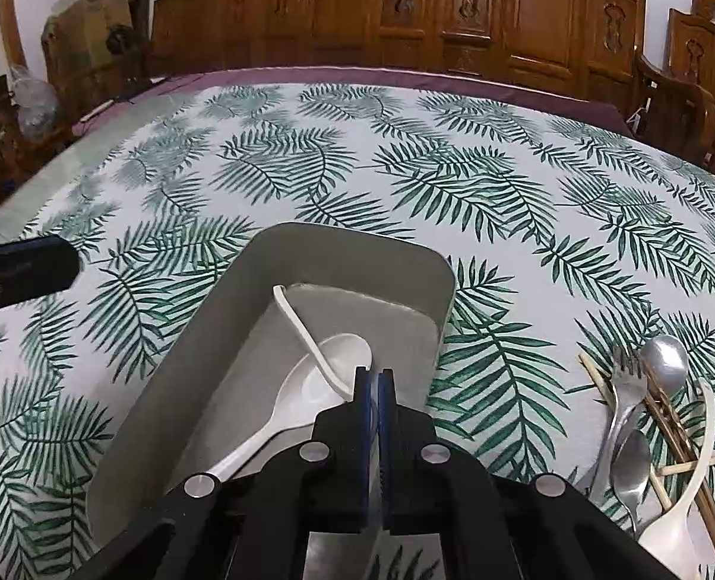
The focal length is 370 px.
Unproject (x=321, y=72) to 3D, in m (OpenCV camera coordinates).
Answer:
(-0.127, -0.728, 1.068)

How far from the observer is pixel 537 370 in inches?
7.96

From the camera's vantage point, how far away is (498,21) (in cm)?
87.7

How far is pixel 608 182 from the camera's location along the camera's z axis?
13.92 inches

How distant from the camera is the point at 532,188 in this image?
1.111 ft

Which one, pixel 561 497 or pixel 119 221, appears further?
pixel 119 221

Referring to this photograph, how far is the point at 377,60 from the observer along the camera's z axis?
1.091 meters

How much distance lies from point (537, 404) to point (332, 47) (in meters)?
1.347

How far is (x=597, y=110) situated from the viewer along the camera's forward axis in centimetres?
83.5

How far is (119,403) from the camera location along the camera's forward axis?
0.199 metres

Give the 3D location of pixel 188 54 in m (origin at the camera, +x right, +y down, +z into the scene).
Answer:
(-0.806, -1.102, 1.321)

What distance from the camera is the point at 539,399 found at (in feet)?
0.622

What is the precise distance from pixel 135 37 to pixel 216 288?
194.6 centimetres

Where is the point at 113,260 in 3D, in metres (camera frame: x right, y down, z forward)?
(-0.238, -0.028, 0.298)

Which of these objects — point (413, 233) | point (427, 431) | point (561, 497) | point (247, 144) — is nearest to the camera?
point (561, 497)

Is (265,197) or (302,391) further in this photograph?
(265,197)

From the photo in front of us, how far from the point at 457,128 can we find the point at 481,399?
0.380m

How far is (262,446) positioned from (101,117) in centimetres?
154.8

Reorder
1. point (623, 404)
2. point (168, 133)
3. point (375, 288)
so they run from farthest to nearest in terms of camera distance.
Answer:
point (168, 133)
point (375, 288)
point (623, 404)

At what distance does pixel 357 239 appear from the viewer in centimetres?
21.5

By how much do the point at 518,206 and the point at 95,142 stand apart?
78.3 cm

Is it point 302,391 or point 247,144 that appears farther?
point 247,144

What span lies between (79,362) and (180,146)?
0.365m
